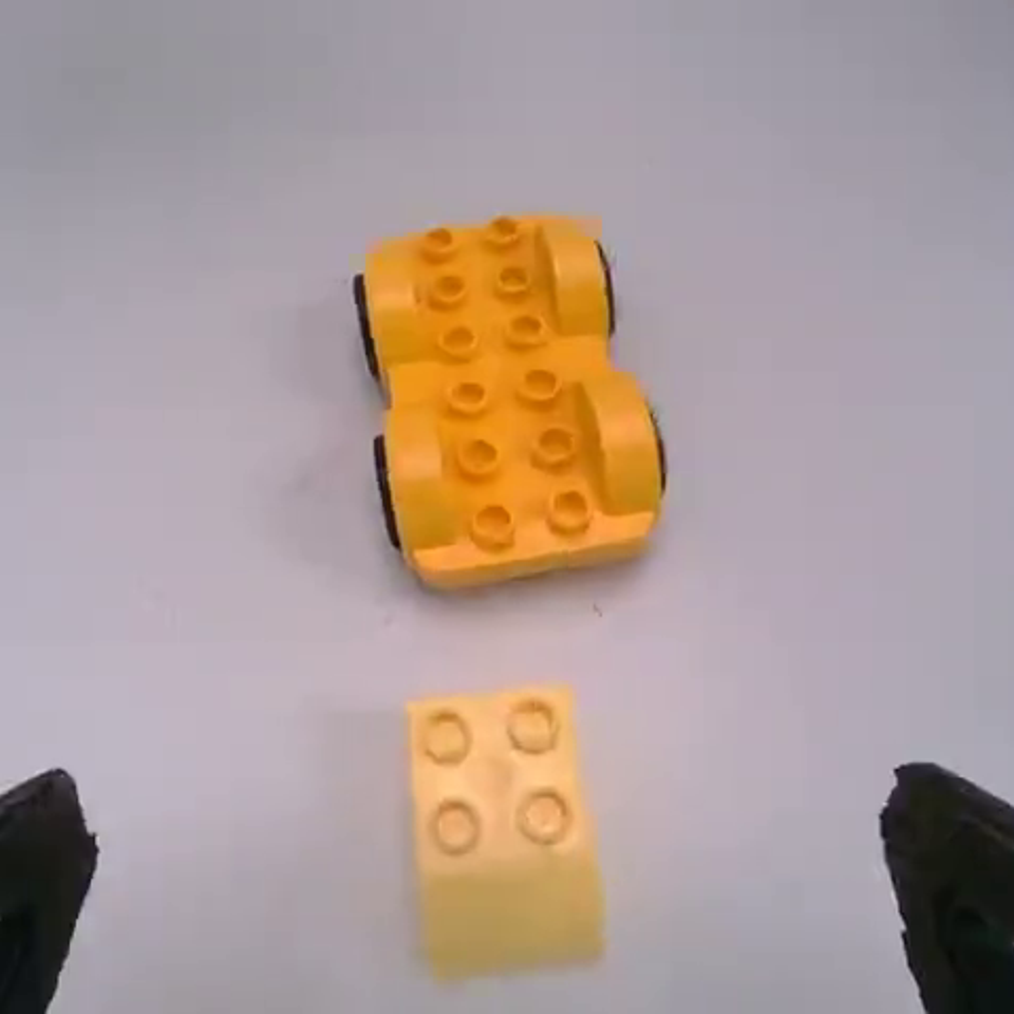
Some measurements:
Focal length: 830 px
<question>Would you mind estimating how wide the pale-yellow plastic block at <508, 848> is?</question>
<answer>0.032 meters.</answer>
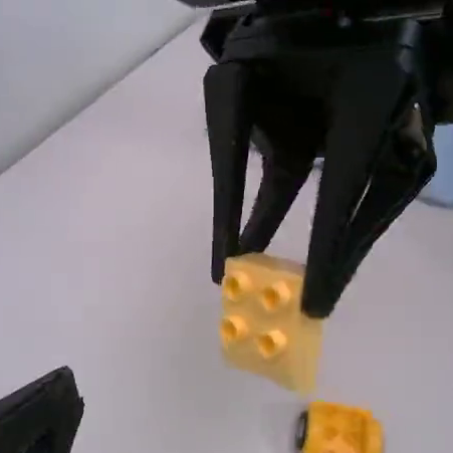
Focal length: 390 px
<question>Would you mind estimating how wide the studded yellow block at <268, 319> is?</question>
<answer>0.036 meters.</answer>
